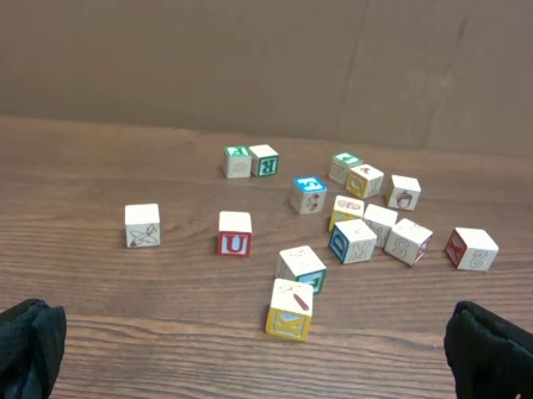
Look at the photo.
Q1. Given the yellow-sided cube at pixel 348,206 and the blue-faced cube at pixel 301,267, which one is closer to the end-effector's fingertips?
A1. the blue-faced cube

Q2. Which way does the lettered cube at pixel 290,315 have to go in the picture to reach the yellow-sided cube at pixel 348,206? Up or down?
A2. up

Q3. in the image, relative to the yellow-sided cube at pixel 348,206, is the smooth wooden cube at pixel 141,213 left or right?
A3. left

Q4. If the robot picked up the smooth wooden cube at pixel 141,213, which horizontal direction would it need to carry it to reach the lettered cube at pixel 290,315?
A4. right

